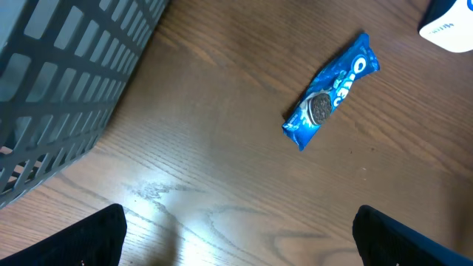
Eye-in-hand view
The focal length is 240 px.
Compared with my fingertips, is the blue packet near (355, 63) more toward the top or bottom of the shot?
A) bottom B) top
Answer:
B
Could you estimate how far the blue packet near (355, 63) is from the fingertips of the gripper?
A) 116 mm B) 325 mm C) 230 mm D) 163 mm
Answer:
B
